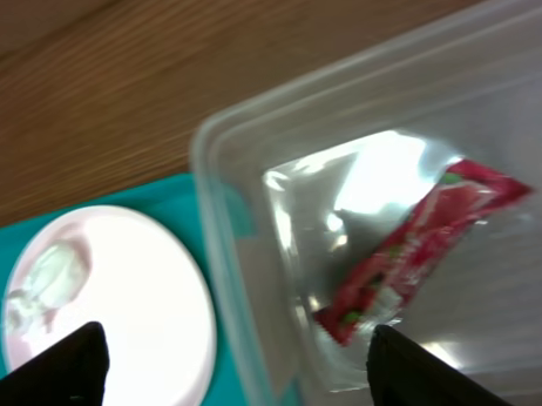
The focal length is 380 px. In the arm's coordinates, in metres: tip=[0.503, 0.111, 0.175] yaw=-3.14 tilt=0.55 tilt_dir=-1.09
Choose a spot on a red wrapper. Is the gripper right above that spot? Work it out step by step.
Red wrapper: pixel (475, 190)
Going straight down, the gripper lands at: (306, 270)
Error right in the image ≈ 0.103 m
Error up in the image ≈ 0.053 m
Image right, in the arm's axes = (cos(yaw), sin(yaw)) = (cos(-3.14), sin(-3.14)) = (-1.000, -0.002)
Image up, in the arm's axes = (-sin(yaw), cos(yaw)) = (0.002, -1.000)
Move = error right × image right + error up × image up = 0.103 × (-1.000, -0.002) + 0.053 × (0.002, -1.000) = (-0.103, -0.053) m
Target = tip + move = (0.503, 0.111) + (-0.103, -0.053) = (0.400, 0.058) m
Length of the move = √((-0.103)² + (-0.053)²) = 0.116 m
Lined up (within 0.02 m)? 0.116 ≥ 0.02, so no
